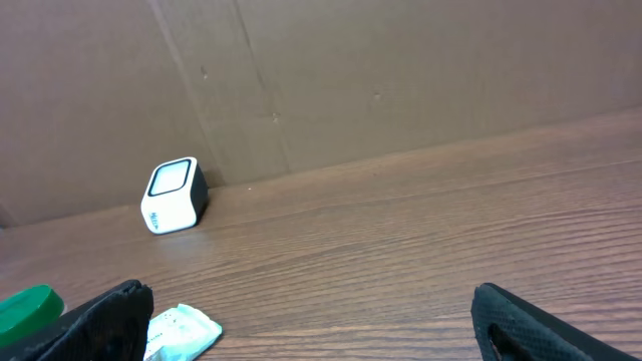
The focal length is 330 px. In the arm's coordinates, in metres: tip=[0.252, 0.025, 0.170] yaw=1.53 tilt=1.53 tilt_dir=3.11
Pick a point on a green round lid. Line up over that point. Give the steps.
Green round lid: at (32, 309)
Going straight down, the gripper lands: below the picture
Gap right in the picture ≈ -0.311 m
Gap up in the picture ≈ 0.150 m
Picture right, in the arm's axes = (cos(yaw), sin(yaw)) = (cos(1.53), sin(1.53)) = (0.041, 0.999)
Picture up, in the arm's axes = (-sin(yaw), cos(yaw)) = (-0.999, 0.041)
Move = gap right × picture right + gap up × picture up = -0.311 × (0.041, 0.999) + 0.150 × (-0.999, 0.041) = (-0.163, -0.305) m
New position = tip + move = (0.252, 0.025) + (-0.163, -0.305) = (0.089, -0.280) m
Distance to move = √((-0.163)² + (-0.305)²) = 0.346 m
Lined up to begin with (within 0.02 m)? 0.346 ≥ 0.02, so no
